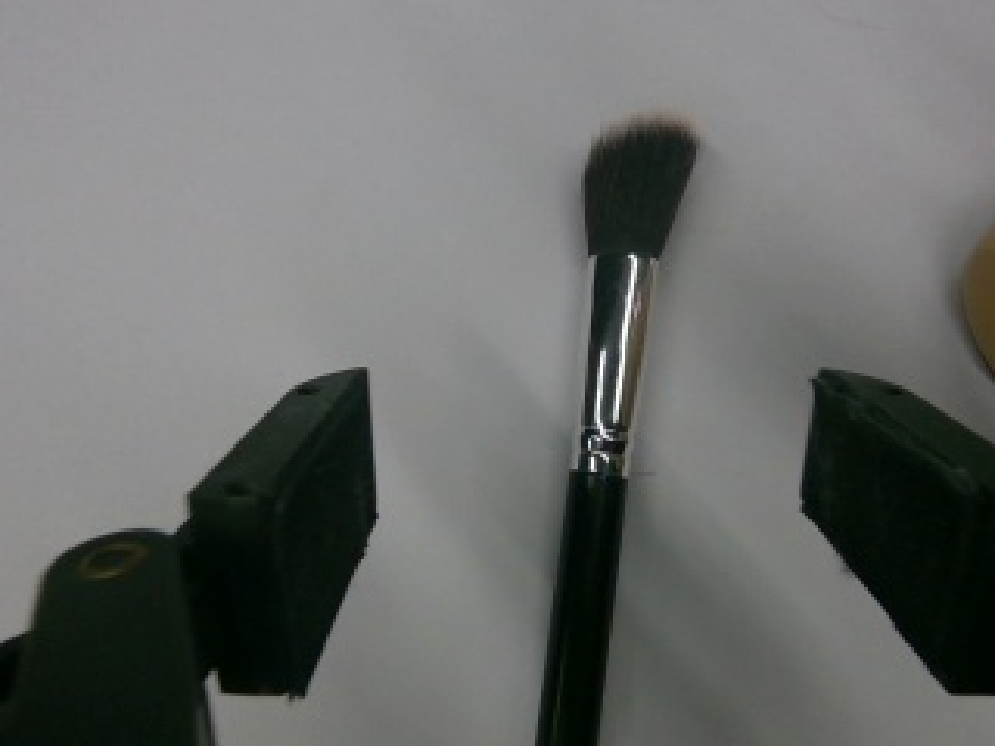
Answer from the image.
Input: need width of the silver ferrule
Output: 1cm
Input: What depth does the camera see the black makeup brush at?
Output: 14cm
Input: The silver ferrule length?
Output: 4cm
